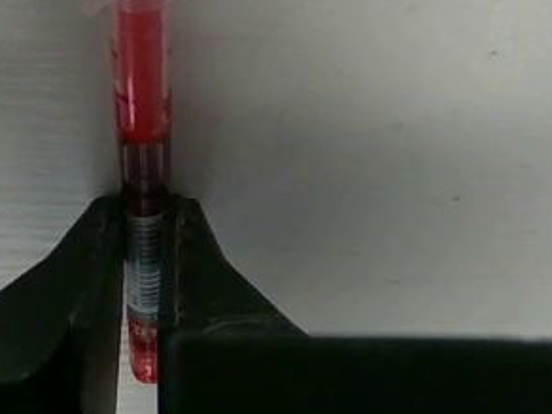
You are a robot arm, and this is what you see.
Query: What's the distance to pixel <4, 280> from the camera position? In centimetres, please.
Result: It's 15.8 cm away.
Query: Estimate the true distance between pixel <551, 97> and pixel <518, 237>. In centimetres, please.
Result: Approximately 3.9 cm.
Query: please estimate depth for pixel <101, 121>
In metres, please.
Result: I'd say 0.132 m.
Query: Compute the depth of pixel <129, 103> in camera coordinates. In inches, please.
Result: 4.9 in, roughly.
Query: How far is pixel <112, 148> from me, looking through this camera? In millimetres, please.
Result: 137 mm, roughly.
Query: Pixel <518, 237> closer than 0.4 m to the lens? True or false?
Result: true
